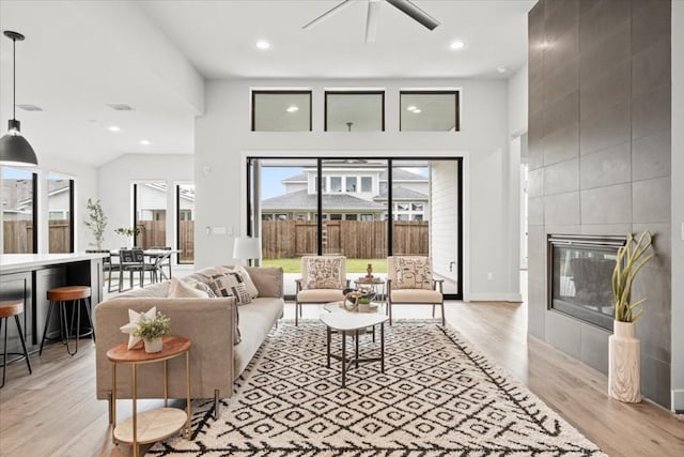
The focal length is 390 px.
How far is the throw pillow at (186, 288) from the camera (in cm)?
275.4
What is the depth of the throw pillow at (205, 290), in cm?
315.3
